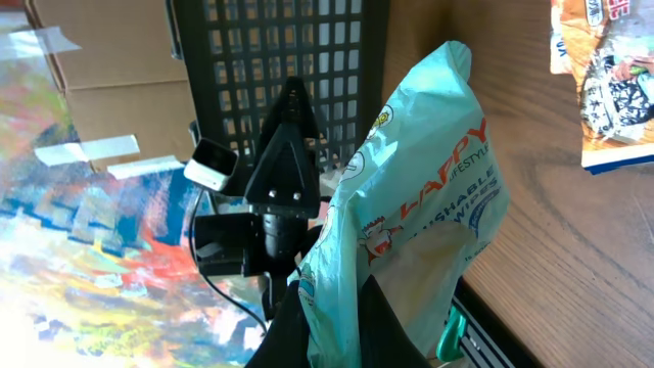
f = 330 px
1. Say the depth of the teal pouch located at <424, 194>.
9.9 cm
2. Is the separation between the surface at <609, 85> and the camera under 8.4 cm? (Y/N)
N
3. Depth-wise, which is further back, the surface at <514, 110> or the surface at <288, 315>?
the surface at <514, 110>
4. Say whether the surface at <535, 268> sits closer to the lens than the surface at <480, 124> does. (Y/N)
N
